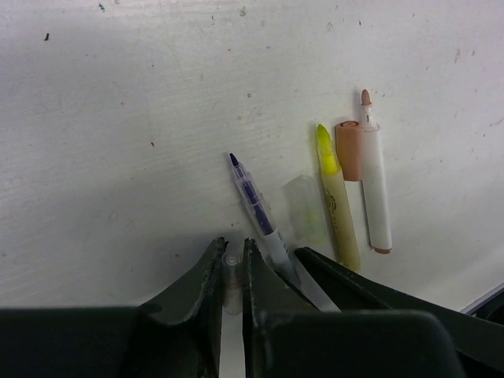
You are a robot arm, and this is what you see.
[request] What's the overall length of the brown cap at <349, 129> in cm? Leave out the unit.
[reply] 3.1
[request] Edge to edge, how wide is the brown cap at <349, 129> in cm? Leave out the unit.
[reply] 1.2
[request] Report the depth value at the yellow pen. Report lengths in cm. Leave out the unit.
[reply] 16.3
